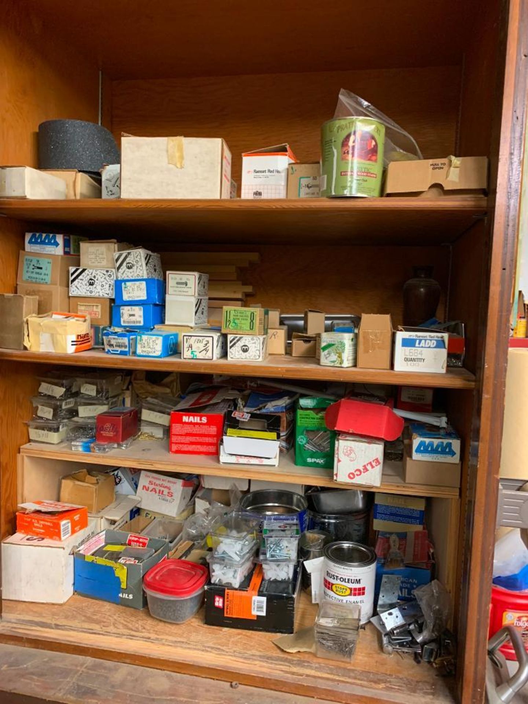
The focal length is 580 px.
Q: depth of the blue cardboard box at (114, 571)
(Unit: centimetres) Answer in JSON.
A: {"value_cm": 113.0}
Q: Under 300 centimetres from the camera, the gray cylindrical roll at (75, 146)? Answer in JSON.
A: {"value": true}
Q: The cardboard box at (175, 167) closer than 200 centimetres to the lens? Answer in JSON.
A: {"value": true}
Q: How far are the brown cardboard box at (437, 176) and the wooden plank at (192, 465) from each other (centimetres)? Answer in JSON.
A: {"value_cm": 68.8}
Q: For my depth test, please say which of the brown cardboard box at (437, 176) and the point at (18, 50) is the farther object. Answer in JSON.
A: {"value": "point at (18, 50)"}
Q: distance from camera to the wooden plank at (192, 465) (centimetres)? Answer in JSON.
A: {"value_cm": 114.5}
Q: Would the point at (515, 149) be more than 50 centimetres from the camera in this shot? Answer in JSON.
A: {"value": true}
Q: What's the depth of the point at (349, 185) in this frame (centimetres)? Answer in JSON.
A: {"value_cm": 96.1}
